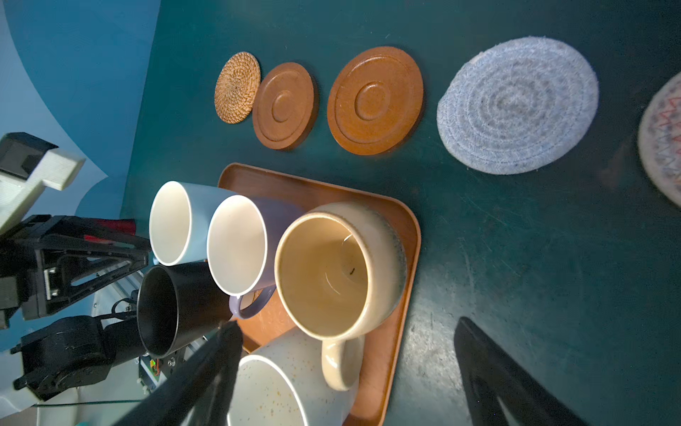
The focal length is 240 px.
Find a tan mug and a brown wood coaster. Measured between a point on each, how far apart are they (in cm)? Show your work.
Tan mug: pixel (339, 259), depth ≈ 25.3 cm
Brown wood coaster: pixel (377, 91), depth ≈ 25.8 cm
Offset in the image plane ≈ 17.3 cm
Depth offset = 25.8 - 25.3 = 0.5 cm
Total distance = √(offset in the image plane² + depth offset²) = √(17.3² + 0.5²) = 17.3 cm
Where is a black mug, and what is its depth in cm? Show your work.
Position in the image: (183, 304)
Edge pixels: (155, 266), (196, 338)
Size in the image = √((196 - 155)² + (338 - 266)²) = 83 px
Actual size ≈ 8.5 cm
Depth = focal length · actual size / size in the image = 240 · 8.5 / 83 = 24.6 cm
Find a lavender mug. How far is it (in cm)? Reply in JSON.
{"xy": [252, 220], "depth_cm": 26.6}
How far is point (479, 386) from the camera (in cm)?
7.7
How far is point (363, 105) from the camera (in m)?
0.265
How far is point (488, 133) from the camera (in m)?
0.205
